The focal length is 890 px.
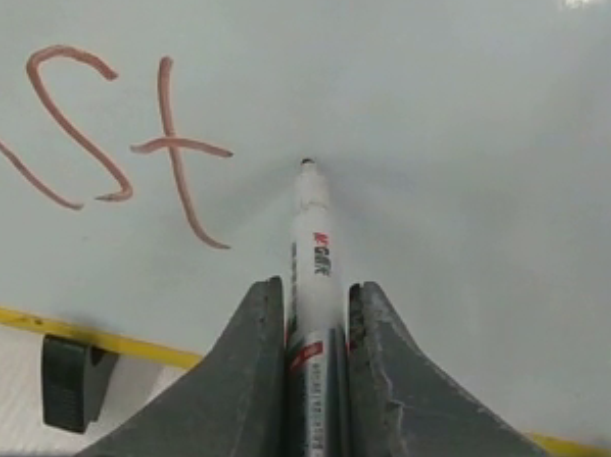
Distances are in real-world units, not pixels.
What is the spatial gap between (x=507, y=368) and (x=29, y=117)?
14.2 centimetres

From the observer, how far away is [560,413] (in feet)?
0.81

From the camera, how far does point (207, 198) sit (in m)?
0.23

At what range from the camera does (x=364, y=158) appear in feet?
0.70

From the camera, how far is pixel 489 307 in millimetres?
231

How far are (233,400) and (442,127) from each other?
124 millimetres

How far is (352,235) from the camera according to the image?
0.23 metres

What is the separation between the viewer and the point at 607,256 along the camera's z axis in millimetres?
216

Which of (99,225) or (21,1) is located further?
(99,225)

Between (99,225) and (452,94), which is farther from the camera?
(99,225)

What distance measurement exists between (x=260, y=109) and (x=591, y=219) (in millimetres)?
84

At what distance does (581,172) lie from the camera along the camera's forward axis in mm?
204

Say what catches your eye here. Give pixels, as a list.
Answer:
- white marker [311, 241]

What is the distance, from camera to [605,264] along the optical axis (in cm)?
21.7

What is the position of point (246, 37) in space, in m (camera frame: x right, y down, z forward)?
(-0.013, -0.044, 0.200)

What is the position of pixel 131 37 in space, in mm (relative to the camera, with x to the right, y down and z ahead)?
(-40, -45, 205)

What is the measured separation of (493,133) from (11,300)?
0.480 feet
